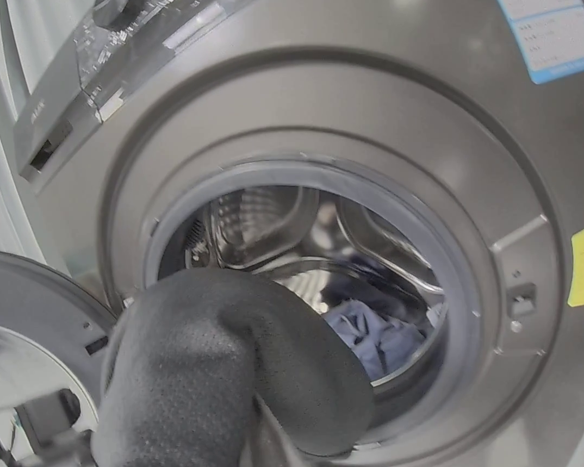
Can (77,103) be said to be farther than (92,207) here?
No

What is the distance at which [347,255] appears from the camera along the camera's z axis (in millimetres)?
522

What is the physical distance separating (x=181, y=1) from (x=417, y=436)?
0.424m

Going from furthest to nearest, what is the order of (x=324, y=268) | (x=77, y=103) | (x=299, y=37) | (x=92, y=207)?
(x=324, y=268) → (x=92, y=207) → (x=77, y=103) → (x=299, y=37)

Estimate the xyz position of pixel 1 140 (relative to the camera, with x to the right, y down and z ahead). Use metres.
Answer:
(-1.248, -0.436, 0.789)

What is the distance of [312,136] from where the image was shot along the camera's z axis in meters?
0.189

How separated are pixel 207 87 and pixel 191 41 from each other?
0.037 m

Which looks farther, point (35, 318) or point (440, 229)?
point (35, 318)

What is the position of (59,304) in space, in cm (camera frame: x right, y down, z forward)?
(-25.1, 8.0, 23.8)

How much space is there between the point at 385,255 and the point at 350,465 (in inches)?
12.89

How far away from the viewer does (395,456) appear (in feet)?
0.844

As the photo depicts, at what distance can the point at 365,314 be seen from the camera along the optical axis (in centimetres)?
47.4

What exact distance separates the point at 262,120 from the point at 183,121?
0.068m

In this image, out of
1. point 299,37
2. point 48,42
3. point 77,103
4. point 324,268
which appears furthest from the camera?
point 48,42

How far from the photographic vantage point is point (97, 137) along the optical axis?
8.78 inches

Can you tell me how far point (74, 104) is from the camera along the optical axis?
0.684ft

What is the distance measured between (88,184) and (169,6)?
19.9cm

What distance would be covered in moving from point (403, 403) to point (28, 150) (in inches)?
20.87

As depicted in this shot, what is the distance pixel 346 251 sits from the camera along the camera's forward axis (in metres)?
0.520

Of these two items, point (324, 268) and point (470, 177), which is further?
point (324, 268)

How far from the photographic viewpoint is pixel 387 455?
0.854 feet

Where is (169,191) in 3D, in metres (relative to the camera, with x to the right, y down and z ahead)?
(-0.108, -0.039, 0.236)

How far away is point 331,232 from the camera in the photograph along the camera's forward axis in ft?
1.678
